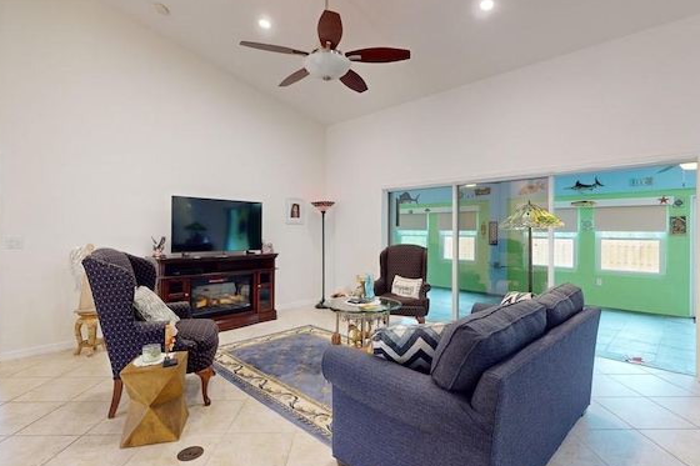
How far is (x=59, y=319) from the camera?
3.93 meters

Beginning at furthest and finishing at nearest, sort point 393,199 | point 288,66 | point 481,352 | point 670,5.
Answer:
point 393,199 → point 288,66 → point 670,5 → point 481,352

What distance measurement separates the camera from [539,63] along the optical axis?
3.85 meters

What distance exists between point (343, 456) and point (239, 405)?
1151 millimetres

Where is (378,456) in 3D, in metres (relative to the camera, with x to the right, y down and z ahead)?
(0.14, 1.08, 1.66)

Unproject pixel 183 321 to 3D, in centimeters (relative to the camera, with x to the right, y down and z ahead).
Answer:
(-144, 77, 302)

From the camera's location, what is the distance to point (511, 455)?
4.58ft

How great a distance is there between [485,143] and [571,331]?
3.07 meters

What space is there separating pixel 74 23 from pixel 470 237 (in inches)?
218

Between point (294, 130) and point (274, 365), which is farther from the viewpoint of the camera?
point (294, 130)

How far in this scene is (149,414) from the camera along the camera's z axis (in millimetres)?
2172

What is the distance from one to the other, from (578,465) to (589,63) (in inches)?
147

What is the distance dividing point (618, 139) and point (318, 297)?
495 centimetres

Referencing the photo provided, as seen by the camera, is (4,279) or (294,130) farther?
(294,130)

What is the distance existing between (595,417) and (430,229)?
3520 millimetres

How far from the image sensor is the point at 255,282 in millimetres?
5076

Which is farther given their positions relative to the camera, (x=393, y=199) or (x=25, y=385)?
(x=393, y=199)

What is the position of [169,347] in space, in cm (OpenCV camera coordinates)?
(-118, 75, 229)

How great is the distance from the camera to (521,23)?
10.8 feet

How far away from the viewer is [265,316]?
200 inches

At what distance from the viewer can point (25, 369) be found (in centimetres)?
339

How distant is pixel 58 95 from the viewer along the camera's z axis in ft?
12.7

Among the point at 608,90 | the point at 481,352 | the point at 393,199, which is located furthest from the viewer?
the point at 393,199
